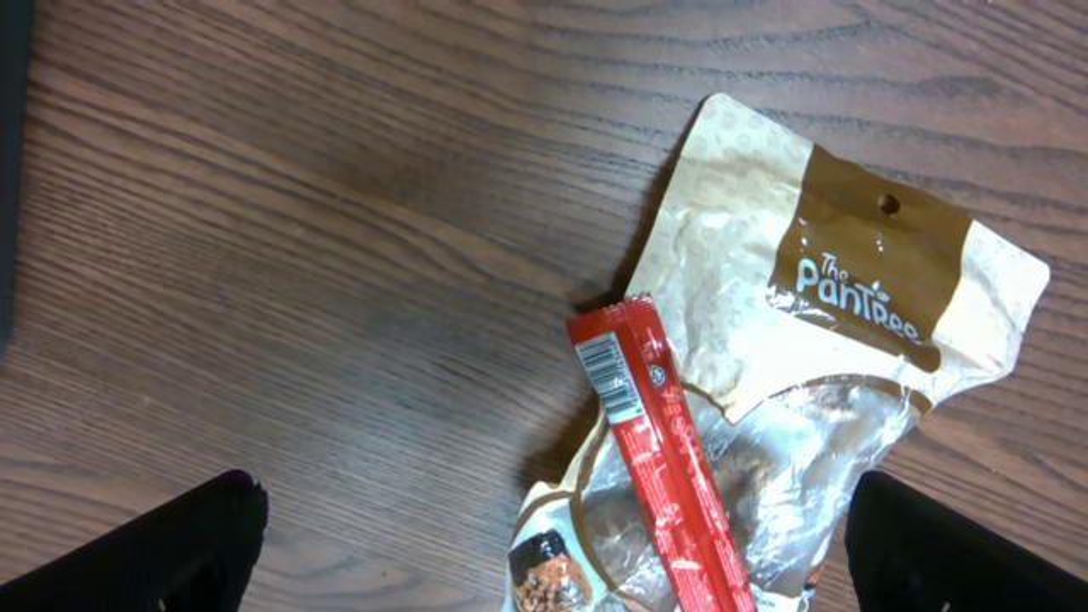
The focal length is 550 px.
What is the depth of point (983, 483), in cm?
24.1
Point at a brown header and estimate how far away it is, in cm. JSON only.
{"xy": [871, 249], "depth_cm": 19.4}
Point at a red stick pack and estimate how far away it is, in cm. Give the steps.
Location: (617, 334)
Opposite edges: (633, 477), (701, 450)
Size in pixels = √((701 − 633)² + (477 − 450)²) = 73 px
Real size ≈ 2.7 cm
Depth = focal length × real size / size in pixels = 550 × 2.7 / 73 = 20.3 cm
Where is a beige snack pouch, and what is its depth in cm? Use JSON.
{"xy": [844, 298], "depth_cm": 19.2}
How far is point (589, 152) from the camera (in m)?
0.20
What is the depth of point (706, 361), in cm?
20.3
